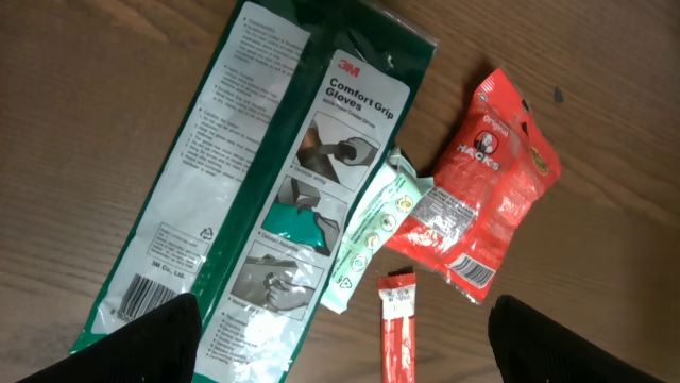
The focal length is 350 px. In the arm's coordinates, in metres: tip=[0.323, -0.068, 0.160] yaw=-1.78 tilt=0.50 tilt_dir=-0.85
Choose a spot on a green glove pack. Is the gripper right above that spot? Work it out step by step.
Green glove pack: pixel (303, 100)
Where the gripper would land: (274, 229)
Error right in the image ≈ 0.020 m
Error up in the image ≈ 0.086 m
Image right, in the arm's axes = (cos(yaw), sin(yaw)) = (cos(-1.78), sin(-1.78)) = (-0.208, -0.978)
Image up, in the arm's axes = (-sin(yaw), cos(yaw)) = (0.978, -0.208)
Move = error right · image right + error up · image up = 0.020 · (-0.208, -0.978) + 0.086 · (0.978, -0.208) = (0.080, -0.037) m
Target = tip + move = (0.323, -0.068) + (0.080, -0.037) = (0.403, -0.105) m
Distance to move = √(0.080² + (-0.037)²) = 0.088 m
Lined up (within 0.02 m)? 0.088 ≥ 0.02, so no
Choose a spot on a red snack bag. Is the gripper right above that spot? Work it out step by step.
Red snack bag: pixel (499, 168)
Where the gripper would land: (274, 229)
Error right in the image ≈ 0.168 m
Error up in the image ≈ 0.043 m
Image right, in the arm's axes = (cos(yaw), sin(yaw)) = (cos(-1.78), sin(-1.78)) = (-0.208, -0.978)
Image up, in the arm's axes = (-sin(yaw), cos(yaw)) = (0.978, -0.208)
Move = error right · image right + error up · image up = 0.168 · (-0.208, -0.978) + 0.043 · (0.978, -0.208) = (0.007, -0.173) m
Target = tip + move = (0.323, -0.068) + (0.007, -0.173) = (0.330, -0.241) m
Distance to move = √(0.007² + (-0.173)²) = 0.173 m
Lined up (within 0.02 m)? 0.173 ≥ 0.02, so no
